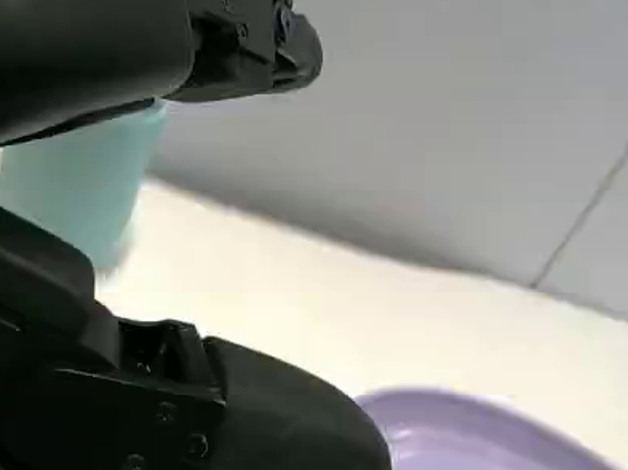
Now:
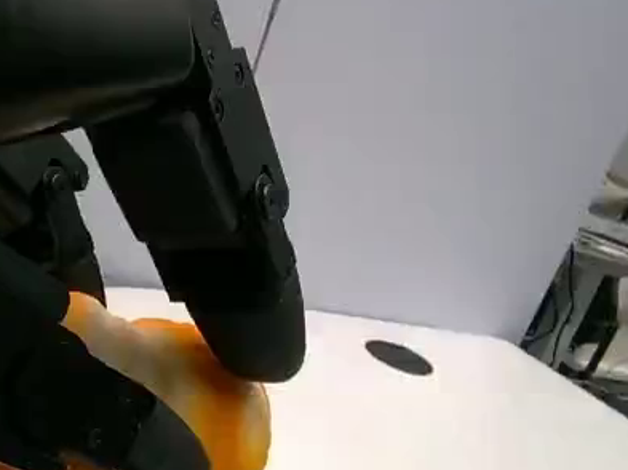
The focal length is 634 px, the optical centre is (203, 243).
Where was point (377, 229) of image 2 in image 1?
out of view
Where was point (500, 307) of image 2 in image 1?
out of view
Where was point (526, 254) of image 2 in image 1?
out of view
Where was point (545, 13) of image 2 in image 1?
out of view
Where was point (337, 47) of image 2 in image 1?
out of view
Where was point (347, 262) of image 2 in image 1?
out of view
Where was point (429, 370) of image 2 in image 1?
out of view
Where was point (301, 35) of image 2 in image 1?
out of view
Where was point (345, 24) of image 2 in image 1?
out of view
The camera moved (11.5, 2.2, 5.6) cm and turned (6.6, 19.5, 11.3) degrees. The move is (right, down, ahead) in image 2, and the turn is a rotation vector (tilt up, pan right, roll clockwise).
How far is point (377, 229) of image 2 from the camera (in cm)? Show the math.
In image 1: out of view, so can't triangulate
Depth ≈ 51.4 cm
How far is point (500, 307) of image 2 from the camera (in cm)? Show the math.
In image 1: out of view, so can't triangulate
Depth ≈ 57.1 cm
